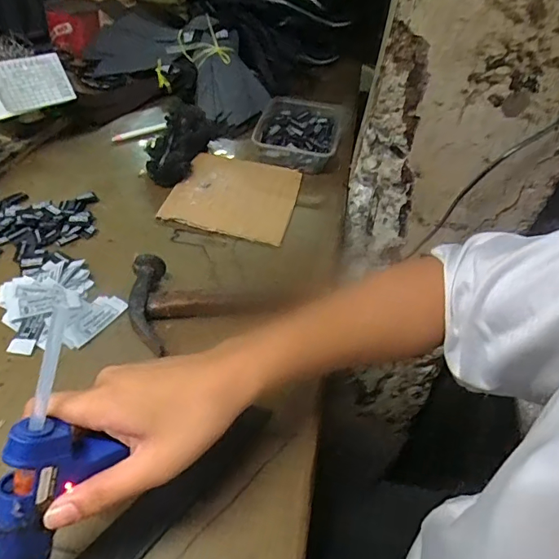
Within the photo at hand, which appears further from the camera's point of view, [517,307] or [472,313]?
[472,313]

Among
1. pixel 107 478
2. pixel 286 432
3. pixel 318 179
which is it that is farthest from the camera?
pixel 318 179

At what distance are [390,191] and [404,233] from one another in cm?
5.5

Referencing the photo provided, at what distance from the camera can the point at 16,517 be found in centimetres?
23.4

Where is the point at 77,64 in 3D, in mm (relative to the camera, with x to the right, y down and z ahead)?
(-361, -383, 823)

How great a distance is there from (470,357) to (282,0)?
803 millimetres

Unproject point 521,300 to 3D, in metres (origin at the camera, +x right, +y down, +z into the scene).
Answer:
(0.154, 0.013, 0.307)

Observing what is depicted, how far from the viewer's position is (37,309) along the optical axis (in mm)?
428

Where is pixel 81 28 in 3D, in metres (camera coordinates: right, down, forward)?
(-0.371, -0.468, 0.862)

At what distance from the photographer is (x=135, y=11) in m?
0.826

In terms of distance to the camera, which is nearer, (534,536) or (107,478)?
(534,536)

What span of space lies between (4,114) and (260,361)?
1.650 ft

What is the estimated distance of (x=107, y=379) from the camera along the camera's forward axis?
267mm

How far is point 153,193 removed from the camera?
0.597 meters

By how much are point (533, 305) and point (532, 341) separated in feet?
0.075

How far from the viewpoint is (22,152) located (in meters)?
0.621

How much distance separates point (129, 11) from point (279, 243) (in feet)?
1.888

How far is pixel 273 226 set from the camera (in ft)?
1.883

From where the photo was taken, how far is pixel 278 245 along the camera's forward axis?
0.557 metres

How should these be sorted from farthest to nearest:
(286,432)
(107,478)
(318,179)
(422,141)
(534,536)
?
(318,179)
(422,141)
(286,432)
(107,478)
(534,536)

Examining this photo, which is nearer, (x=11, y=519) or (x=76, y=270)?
(x=11, y=519)

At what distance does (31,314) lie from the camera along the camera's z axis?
0.426 meters

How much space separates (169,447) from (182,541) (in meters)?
0.102
